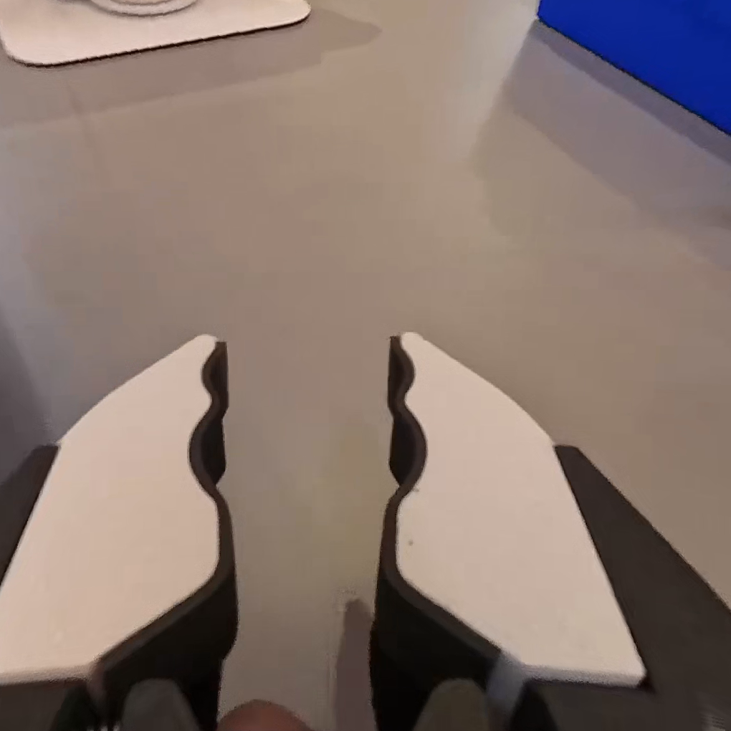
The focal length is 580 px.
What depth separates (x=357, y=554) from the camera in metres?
0.191

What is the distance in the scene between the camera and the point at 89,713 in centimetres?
5.9

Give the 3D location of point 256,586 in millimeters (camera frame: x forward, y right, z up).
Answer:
(180, -36, -71)

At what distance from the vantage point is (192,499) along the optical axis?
0.262ft

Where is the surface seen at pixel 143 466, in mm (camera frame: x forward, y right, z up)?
(85, -35, -16)

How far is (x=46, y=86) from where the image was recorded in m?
0.358

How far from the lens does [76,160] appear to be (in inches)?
12.28

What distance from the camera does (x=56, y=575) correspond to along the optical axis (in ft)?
0.221

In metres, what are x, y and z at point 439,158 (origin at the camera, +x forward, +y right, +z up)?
(0.351, 0.041, 0.122)

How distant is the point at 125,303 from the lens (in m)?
0.250

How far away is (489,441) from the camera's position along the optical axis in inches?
3.77

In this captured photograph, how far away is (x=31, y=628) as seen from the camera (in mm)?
61
